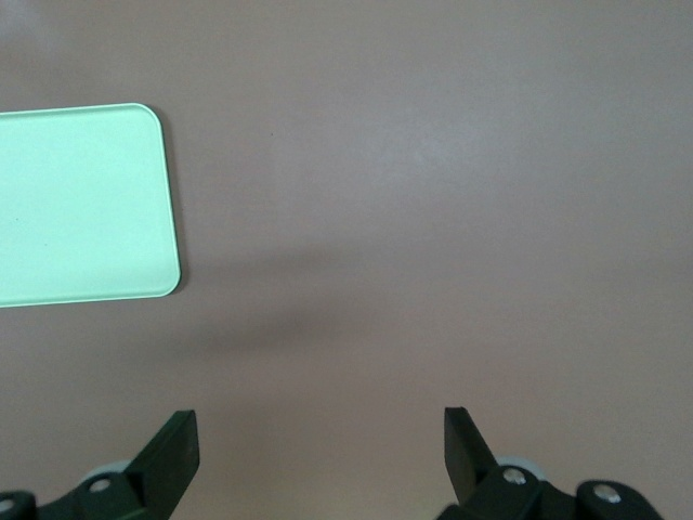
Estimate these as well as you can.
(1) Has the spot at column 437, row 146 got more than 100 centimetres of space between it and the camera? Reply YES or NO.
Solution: NO.
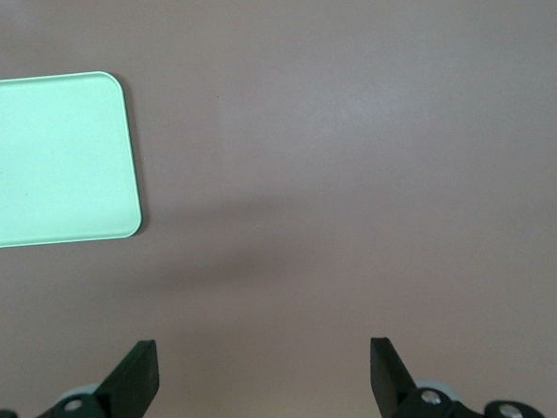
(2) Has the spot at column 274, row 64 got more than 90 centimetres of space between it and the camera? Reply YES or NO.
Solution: NO.
